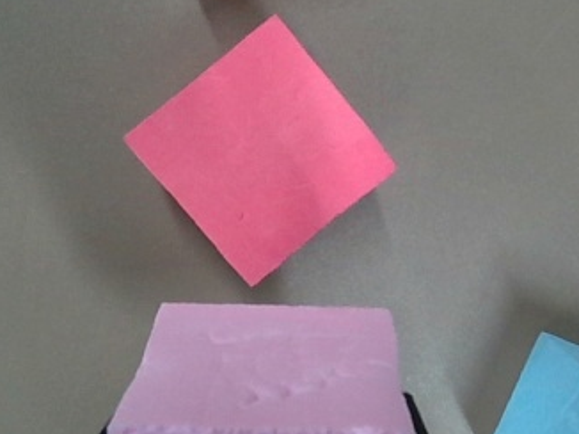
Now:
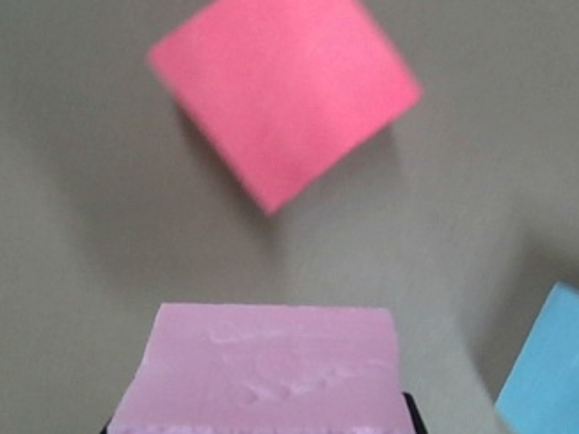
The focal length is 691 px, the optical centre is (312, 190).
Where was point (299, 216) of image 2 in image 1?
[284, 275]
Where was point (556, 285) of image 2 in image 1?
[542, 334]
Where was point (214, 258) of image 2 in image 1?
hidden
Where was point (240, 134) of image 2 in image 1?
[219, 213]
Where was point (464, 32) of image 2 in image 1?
[442, 89]
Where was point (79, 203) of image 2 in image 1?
[66, 270]
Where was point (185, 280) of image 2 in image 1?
hidden
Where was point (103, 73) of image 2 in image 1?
[86, 142]
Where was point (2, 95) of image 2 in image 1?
out of view
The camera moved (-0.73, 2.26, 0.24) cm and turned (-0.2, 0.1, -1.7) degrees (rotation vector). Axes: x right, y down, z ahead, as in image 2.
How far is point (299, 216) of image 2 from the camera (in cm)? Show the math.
Match in image 1: (284, 275)
Lens distortion: small
With the camera's turn undone = (284, 275) rotated by (0.2, -0.1, 1.7) degrees = (280, 272)
Disparity in y = 272 − 216 = 56 px
Pixels from centre = 272 − 190 = 82 px
Depth = (focal length × move down − pixels from centre × move ahead) / disparity = (691 × 2.26 − 82 × 0.24) / 56 = (1561.66 − 19.68) / 56 = 1541.98 / 56 = 27.5 cm
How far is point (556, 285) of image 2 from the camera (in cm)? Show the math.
Match in image 1: (542, 334)
Lens distortion: small
With the camera's turn undone = (542, 334) rotated by (0.2, -0.1, 1.7) degrees = (536, 338)
Disparity in y = 338 − 285 = 53 px
Pixels from centre = 338 − 190 = 148 px
Depth = (focal length × move down − pixels from centre × move ahead) / disparity = (691 × 2.26 − 148 × 0.24) / 53 = (1561.66 − 35.52) / 53 = 1526.14 / 53 = 28.8 cm
